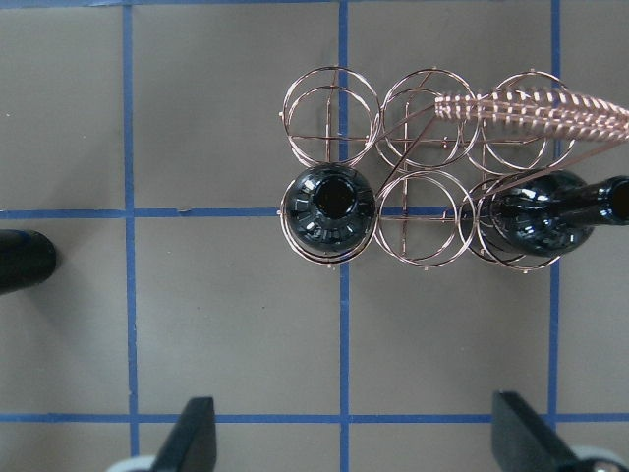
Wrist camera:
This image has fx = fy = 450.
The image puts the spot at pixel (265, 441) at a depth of 20.9 inches.
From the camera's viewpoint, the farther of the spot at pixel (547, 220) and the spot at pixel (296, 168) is the spot at pixel (296, 168).
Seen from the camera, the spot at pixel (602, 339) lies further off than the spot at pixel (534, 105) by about 13.0 inches.
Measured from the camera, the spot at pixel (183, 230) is 20.5 inches away.
